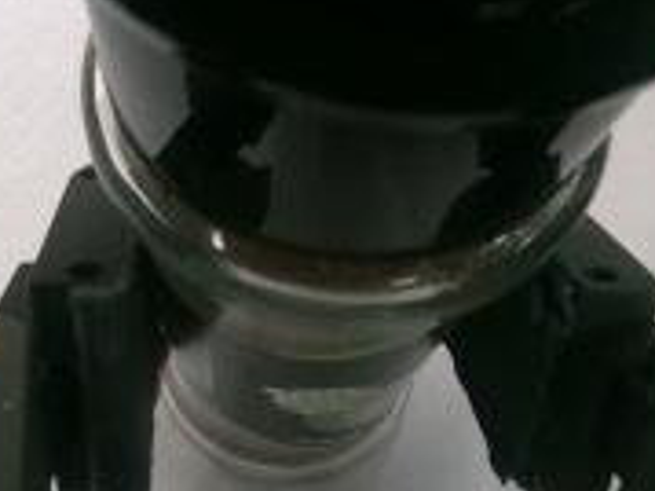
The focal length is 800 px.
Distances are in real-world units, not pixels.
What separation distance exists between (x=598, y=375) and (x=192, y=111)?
0.042 metres

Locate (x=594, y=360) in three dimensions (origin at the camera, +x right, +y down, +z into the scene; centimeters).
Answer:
(2.2, 1.0, 6.7)

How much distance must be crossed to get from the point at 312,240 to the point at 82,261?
2.6 cm

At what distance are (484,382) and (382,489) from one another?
5.2 cm

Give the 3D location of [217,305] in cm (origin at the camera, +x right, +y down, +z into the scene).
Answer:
(-0.9, 0.5, 6.0)

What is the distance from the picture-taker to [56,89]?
0.154 meters

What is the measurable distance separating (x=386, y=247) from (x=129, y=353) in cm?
2.7

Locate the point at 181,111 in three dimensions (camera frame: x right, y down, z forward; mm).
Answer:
(-8, -7, 45)

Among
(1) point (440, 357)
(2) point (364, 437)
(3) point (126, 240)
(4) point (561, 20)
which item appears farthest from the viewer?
(1) point (440, 357)

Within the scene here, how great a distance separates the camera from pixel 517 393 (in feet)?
0.240

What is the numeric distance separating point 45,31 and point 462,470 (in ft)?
0.383

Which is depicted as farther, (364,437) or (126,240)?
(364,437)

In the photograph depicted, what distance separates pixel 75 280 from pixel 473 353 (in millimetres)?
43

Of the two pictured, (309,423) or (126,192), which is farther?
(309,423)

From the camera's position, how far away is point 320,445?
99 mm

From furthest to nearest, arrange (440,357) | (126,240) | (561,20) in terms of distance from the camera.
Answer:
(440,357) → (126,240) → (561,20)

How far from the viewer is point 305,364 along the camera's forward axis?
0.067 m

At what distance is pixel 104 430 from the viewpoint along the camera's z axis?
0.220 ft

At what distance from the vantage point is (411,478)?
128 millimetres

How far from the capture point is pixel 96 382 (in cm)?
6.5

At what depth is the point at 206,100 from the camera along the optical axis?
0.042 metres

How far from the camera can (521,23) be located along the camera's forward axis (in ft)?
0.119

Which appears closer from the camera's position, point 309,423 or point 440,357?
point 309,423
